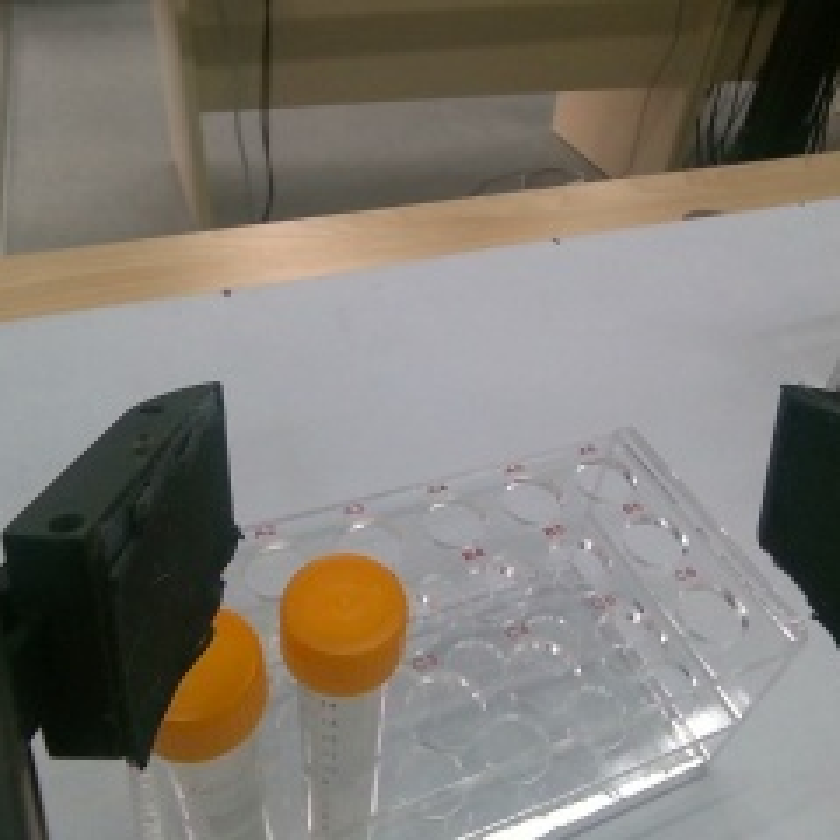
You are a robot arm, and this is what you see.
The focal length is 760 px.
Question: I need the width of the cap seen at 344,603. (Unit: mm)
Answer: 19 millimetres

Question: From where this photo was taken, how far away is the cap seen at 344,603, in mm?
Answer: 122 millimetres

